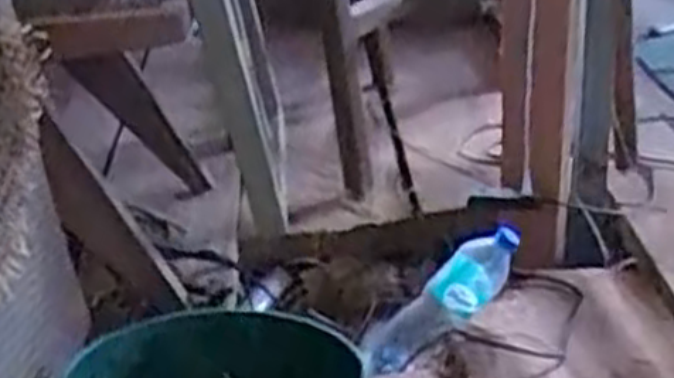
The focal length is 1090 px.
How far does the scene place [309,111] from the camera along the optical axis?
2082 millimetres

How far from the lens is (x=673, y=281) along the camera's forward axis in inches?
62.61

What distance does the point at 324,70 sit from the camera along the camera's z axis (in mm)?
2015

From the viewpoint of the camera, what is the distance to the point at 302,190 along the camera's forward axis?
2.13 meters

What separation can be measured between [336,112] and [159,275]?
54.8cm

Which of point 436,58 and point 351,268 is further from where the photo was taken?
point 436,58

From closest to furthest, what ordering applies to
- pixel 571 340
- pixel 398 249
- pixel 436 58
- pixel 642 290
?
pixel 571 340 → pixel 642 290 → pixel 398 249 → pixel 436 58

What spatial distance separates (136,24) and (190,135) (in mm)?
542

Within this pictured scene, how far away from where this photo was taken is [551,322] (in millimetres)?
1491

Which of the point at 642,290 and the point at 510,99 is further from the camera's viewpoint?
the point at 510,99

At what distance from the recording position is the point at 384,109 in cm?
239.2

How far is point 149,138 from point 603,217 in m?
0.83

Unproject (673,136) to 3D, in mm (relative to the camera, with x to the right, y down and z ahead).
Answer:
(659, -102, 2096)

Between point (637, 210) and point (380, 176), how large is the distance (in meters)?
0.48

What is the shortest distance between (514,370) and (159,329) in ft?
1.60

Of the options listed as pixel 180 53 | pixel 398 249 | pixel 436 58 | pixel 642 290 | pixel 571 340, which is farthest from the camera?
pixel 436 58

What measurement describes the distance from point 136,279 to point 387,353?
381 millimetres

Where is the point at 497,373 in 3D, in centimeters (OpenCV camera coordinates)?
(21.3, 24.4, 144.8)

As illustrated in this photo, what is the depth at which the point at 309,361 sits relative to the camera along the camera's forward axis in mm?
1147

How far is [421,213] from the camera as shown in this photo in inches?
73.62

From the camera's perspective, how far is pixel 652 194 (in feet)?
6.06

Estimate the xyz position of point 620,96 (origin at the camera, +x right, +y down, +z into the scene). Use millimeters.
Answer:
(557, -180, 2100)

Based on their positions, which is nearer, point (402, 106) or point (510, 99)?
point (510, 99)
